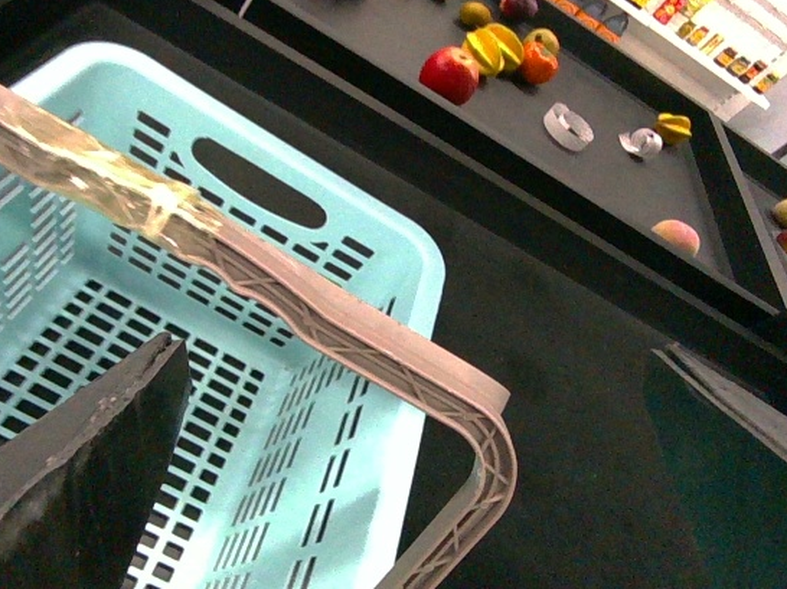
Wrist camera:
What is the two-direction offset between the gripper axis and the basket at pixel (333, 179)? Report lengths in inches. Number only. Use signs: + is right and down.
[-1.1, 3.7]

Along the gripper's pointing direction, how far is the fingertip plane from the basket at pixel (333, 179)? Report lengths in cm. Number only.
30.0

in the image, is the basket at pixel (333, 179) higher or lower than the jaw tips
higher

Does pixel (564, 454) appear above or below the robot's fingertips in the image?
below

